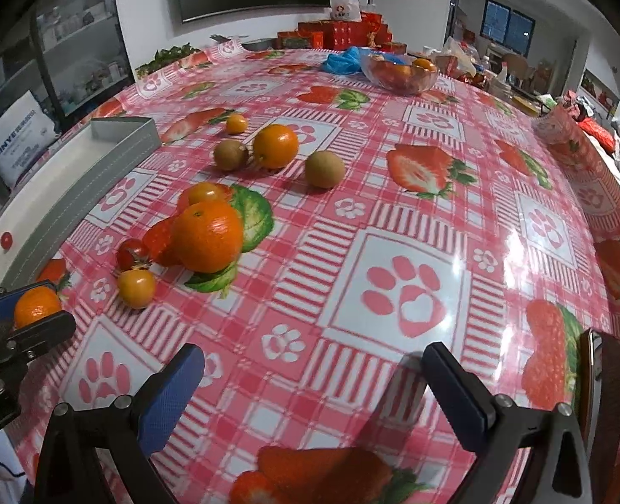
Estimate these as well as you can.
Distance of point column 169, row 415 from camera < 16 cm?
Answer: Yes
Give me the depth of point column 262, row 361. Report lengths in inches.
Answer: 4.3
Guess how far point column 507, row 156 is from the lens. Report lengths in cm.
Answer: 22.6
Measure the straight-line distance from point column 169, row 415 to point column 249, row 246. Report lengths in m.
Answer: 0.101
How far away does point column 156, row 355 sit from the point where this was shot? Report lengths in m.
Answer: 0.108
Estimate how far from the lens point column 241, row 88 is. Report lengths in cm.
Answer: 32.1
